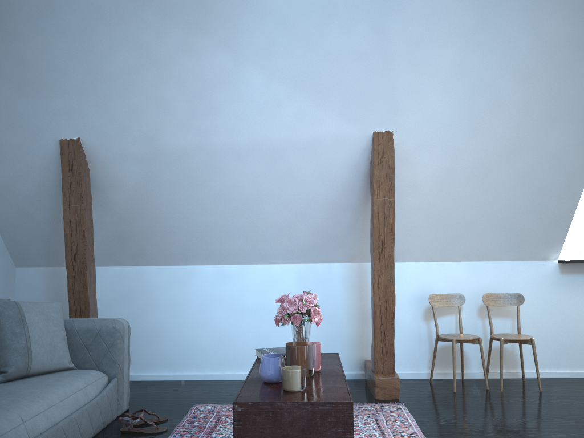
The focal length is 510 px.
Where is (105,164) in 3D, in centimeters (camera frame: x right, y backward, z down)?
(-137, -372, -40)

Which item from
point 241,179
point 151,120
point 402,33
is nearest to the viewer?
point 402,33

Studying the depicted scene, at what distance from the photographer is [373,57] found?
3219 mm

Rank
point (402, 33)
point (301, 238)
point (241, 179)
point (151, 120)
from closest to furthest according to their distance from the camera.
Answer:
1. point (402, 33)
2. point (151, 120)
3. point (241, 179)
4. point (301, 238)

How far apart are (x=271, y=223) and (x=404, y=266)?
3.86ft

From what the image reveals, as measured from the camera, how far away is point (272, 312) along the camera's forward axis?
4230 millimetres

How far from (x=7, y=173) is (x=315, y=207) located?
232 centimetres

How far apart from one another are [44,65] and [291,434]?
111 inches

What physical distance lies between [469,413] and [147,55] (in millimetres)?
3068

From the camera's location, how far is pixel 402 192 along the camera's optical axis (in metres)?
3.82

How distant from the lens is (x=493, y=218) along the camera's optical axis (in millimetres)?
3940

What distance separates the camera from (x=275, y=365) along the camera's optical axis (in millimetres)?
2032

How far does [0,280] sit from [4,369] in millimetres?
1611

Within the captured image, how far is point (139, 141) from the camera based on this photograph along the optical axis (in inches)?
142

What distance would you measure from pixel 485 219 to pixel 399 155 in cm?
93

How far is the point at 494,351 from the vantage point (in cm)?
414

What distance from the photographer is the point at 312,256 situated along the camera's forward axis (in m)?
4.21

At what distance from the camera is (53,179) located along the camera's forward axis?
3.80 meters

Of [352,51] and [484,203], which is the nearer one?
[352,51]

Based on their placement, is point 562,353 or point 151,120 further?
point 562,353

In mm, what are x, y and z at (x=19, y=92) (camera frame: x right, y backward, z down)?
(-1830, -3399, -849)

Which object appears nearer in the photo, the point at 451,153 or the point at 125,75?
the point at 125,75

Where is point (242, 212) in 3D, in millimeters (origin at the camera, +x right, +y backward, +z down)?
(-390, -3951, -51)
